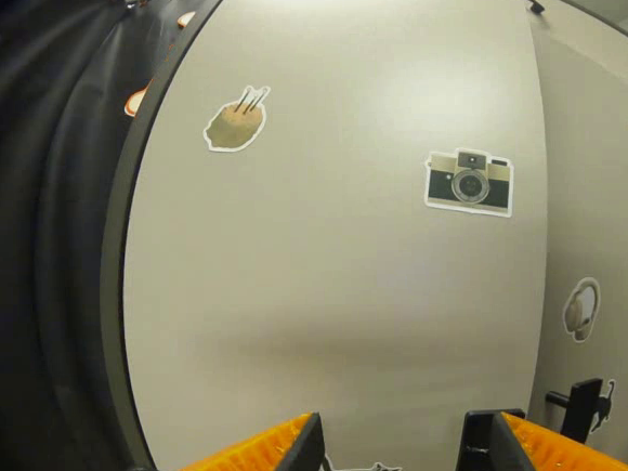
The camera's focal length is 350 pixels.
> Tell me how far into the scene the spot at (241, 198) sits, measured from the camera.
18 centimeters
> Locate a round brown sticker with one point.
(237, 122)
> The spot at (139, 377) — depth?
17 centimeters
